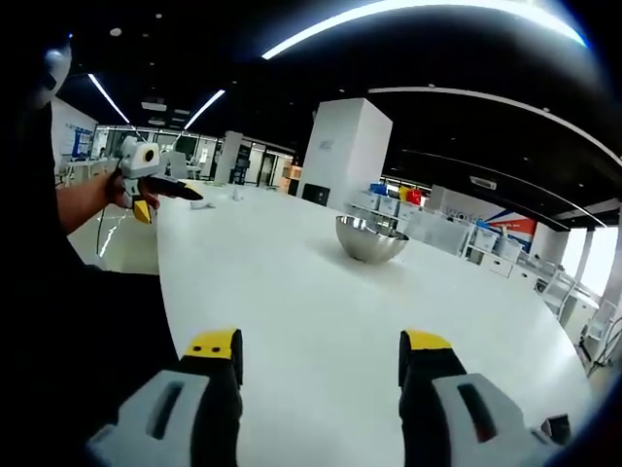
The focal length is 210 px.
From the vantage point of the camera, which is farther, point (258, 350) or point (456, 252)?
point (456, 252)

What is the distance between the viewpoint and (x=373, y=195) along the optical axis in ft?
9.495

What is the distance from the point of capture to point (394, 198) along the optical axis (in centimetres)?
264.6

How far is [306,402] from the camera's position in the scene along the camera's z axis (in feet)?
0.422

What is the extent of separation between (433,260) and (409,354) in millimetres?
770

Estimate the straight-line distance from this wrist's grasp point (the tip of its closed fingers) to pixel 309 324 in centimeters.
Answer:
12.7

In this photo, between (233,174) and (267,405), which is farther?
(233,174)

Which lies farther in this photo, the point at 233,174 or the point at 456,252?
the point at 233,174

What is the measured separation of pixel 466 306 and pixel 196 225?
2.309 feet

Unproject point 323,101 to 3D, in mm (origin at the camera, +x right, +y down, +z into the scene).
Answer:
(42, -2608, 3423)

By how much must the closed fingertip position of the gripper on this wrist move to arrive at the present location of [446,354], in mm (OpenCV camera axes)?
(46, -1, -59)

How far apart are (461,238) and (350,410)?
141.4 centimetres

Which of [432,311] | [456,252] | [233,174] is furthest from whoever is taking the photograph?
[233,174]

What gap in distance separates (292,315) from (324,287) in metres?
0.106

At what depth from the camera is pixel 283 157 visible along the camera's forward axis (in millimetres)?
5611

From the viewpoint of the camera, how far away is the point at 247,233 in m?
0.525

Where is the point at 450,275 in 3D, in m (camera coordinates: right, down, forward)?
(0.426, 0.136, 0.569)

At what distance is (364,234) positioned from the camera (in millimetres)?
444

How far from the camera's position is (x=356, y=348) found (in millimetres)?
210

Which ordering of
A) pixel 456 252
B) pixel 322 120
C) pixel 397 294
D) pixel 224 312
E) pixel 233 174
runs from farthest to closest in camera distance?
1. pixel 233 174
2. pixel 322 120
3. pixel 456 252
4. pixel 397 294
5. pixel 224 312

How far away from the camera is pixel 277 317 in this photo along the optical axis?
0.776ft

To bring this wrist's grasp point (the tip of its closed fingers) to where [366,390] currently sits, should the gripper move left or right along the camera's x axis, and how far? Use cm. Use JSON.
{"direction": "right", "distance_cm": 3.2}

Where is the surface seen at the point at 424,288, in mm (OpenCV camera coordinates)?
(245, 128, 431)

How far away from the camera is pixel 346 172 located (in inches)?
121.55

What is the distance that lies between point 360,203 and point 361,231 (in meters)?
2.746

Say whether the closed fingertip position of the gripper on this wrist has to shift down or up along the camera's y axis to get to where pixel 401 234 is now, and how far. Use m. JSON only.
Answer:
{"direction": "up", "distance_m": 0.054}

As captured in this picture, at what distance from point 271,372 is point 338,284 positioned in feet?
0.757
